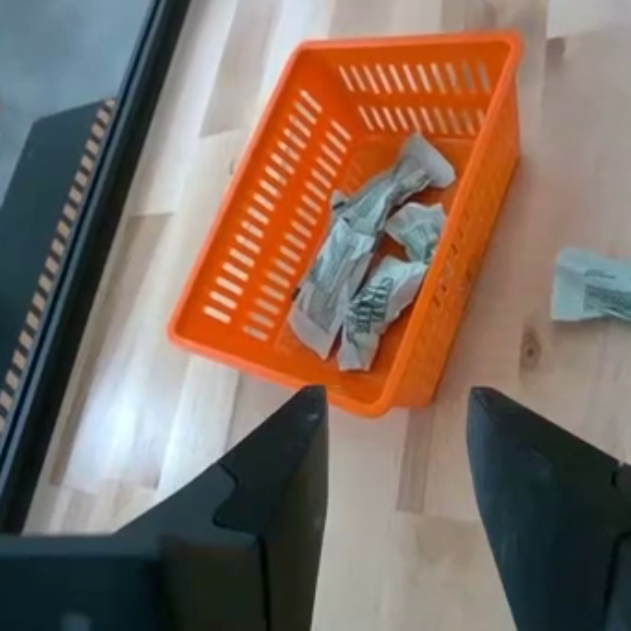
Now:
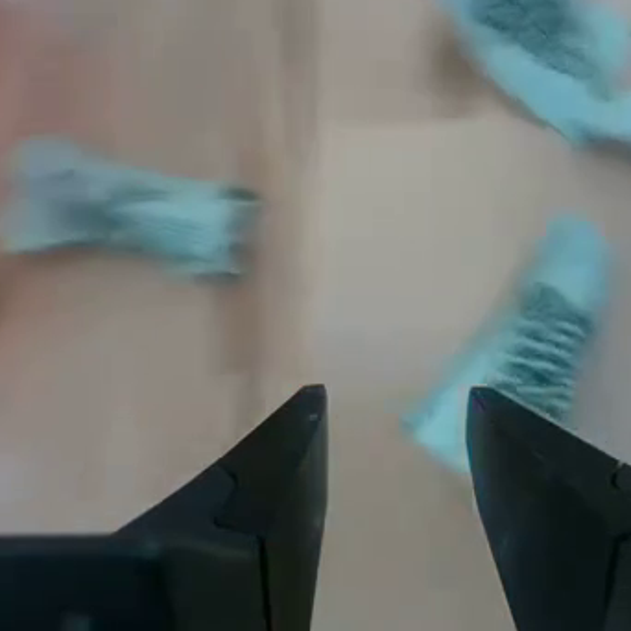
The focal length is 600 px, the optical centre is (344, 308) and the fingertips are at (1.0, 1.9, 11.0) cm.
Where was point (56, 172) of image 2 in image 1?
[585, 270]
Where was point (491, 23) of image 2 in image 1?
out of view
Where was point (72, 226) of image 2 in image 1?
[597, 306]
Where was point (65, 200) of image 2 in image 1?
[592, 288]
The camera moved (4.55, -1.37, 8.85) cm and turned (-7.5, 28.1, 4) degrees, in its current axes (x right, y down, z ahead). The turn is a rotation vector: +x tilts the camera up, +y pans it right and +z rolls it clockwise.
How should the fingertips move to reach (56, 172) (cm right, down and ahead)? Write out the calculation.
In image 1: (585, 270)
Lens distortion: small
Corrected for the turn = (585, 270) rotated by (7.5, -28.1, -4) degrees = (274, 188)
Disparity in x = 274 - 56 = 218 px
Pixels from centre = 274 - 344 = -70 px
Depth = (focal length * move right - pixels from centre * move ahead) / disparity = (600 * 4.55 - (-70) * 8.85) / 218 = (2730 - (-619.5)) / 218 = 3349.5 / 218 = 15.4 cm
Right of the camera = (x - centre x) * depth / focal length = (56 - 344) * 15.4 / 600 = -7.4 cm
Down from the camera = (y - centre y) * depth / focal length = (172 - 308) * 15.4 / 600 = -3.5 cm
Offset = (right, down, depth) - fingertips = (-7.4, -3.5, 15.4) - (1.0, 1.9, 11.0) = (-8.4, -5.4, 4.4) cm
Is that point where the fingertips would close? no
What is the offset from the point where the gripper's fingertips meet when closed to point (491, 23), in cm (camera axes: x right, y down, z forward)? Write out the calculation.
In image 1: out of view, so can't triangulate
Depth ~ 14.5 cm
Right of the camera = (x - centre x) * depth / focal length = (491 - 344) * 14.5 / 600 = 3.6 cm
Down from the camera = (y - centre y) * depth / focal length = (23 - 308) * 14.5 / 600 = -6.9 cm
Offset = (right, down, depth) - fingertips = (3.6, -6.9, 14.5) - (1.0, 1.9, 11.0) = (2.6, -8.8, 3.5) cm
Is that point where the fingertips would close? no
